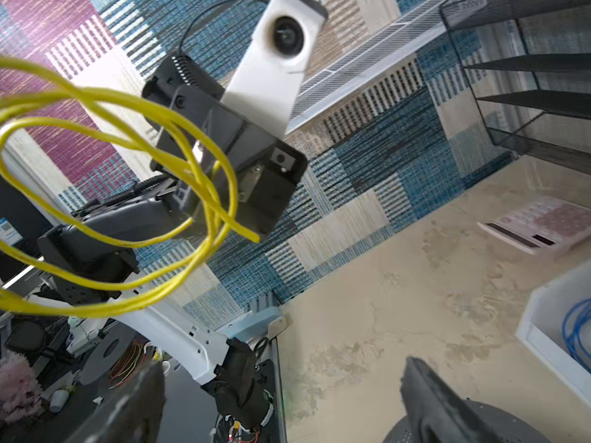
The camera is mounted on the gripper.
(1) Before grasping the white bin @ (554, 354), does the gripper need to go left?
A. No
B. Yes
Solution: A.
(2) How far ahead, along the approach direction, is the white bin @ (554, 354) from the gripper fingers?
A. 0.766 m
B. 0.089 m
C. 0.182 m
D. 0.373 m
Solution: C.
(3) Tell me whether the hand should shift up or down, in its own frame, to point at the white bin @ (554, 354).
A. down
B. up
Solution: A.
